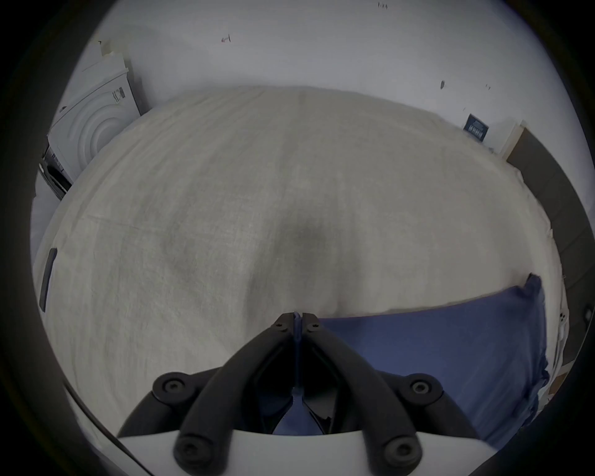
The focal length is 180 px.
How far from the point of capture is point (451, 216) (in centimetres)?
18.4

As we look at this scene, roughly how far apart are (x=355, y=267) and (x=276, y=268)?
6.8 cm

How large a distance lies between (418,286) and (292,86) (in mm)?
770

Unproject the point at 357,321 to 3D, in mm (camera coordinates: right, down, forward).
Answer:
(47, 66, 125)

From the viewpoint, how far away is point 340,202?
18.1 cm

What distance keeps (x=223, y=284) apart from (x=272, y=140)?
216 mm

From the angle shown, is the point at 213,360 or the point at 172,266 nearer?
the point at 213,360

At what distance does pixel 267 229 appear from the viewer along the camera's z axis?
0.532 feet

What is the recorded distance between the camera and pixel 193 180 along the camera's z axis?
0.20 meters

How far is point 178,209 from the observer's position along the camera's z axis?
0.567ft

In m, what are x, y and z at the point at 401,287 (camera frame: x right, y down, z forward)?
(0.094, 0.045, 0.139)

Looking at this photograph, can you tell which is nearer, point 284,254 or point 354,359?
point 354,359

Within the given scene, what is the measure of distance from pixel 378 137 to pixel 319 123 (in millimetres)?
113

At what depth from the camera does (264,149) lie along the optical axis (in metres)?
0.23

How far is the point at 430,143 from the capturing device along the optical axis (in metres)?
0.30

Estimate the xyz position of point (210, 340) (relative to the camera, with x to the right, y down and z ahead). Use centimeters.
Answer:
(-7.0, 8.2, 11.4)

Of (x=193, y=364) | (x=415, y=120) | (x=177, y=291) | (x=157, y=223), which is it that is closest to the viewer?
(x=193, y=364)

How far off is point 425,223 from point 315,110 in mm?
333

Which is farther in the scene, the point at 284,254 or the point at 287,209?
the point at 287,209

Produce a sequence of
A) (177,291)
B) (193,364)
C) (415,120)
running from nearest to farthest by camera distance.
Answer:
(193,364) < (177,291) < (415,120)

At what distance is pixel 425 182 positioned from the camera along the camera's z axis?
215mm

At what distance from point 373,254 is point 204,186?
0.20 meters

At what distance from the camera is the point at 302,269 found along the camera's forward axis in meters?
0.14
